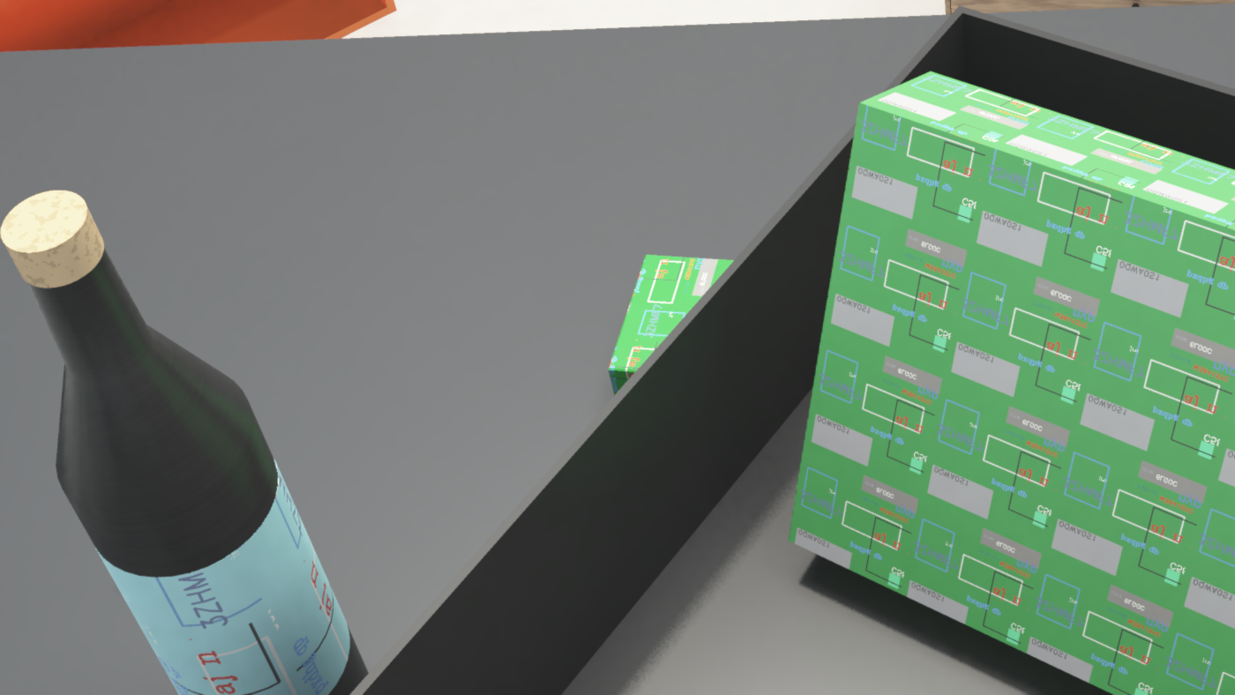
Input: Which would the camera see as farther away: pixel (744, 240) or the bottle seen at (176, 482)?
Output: Pixel (744, 240)
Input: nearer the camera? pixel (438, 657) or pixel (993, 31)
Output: Pixel (438, 657)
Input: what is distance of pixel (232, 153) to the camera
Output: 46.7 inches
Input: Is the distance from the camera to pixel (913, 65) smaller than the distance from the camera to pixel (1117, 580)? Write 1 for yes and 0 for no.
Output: 0
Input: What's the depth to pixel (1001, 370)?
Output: 31.8 inches
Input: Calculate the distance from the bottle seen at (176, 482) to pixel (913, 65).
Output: 15.8 inches
